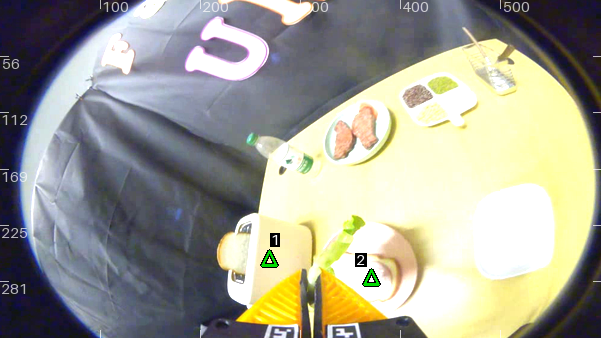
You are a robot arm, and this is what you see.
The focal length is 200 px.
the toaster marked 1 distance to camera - 0.338 metres
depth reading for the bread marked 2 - 0.266 metres
